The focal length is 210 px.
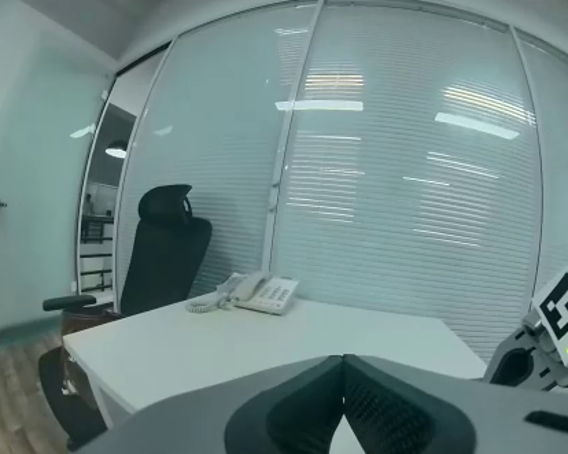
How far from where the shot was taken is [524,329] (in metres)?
0.119

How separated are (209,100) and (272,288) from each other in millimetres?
1046

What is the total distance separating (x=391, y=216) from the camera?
2.241 ft

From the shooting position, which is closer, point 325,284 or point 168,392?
point 168,392

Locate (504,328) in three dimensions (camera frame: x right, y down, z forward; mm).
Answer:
(839, 379, 446)

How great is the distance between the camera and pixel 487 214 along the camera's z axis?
1.781 feet

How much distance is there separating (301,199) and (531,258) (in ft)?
3.233

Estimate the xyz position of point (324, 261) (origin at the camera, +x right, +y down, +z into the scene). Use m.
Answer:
(0.148, 0.127, 0.755)

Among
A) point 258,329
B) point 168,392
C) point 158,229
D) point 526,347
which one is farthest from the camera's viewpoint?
point 158,229

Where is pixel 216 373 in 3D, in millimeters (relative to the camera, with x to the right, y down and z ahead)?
(-120, 222, 284)

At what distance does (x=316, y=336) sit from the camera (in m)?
0.433

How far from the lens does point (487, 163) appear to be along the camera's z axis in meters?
0.561

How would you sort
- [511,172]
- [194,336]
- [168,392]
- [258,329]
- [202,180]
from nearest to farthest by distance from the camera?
[168,392]
[194,336]
[258,329]
[511,172]
[202,180]

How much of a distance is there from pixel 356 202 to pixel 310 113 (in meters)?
0.441

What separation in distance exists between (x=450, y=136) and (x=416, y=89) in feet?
0.849

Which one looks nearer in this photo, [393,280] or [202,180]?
[393,280]

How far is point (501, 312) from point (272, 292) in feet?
2.901

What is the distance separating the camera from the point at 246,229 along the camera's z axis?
0.901 metres

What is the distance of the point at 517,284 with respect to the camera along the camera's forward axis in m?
0.452

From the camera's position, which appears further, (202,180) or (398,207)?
(202,180)

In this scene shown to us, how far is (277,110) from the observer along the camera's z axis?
916 millimetres

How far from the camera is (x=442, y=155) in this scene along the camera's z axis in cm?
63.6

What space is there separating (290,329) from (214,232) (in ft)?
2.071
